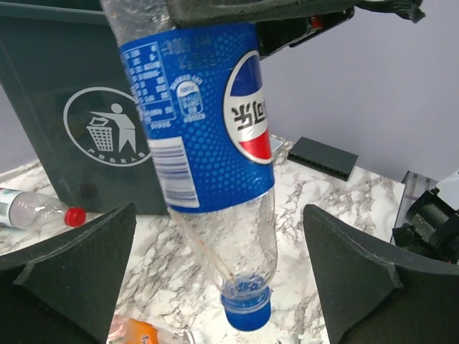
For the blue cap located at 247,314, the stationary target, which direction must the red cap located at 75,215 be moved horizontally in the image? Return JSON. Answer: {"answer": "right"}
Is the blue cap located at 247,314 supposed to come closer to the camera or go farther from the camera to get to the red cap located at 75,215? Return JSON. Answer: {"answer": "farther"}
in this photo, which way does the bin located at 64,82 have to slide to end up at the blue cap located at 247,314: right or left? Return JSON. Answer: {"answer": "right"}
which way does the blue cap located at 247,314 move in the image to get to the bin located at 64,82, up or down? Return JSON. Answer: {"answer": "up"}
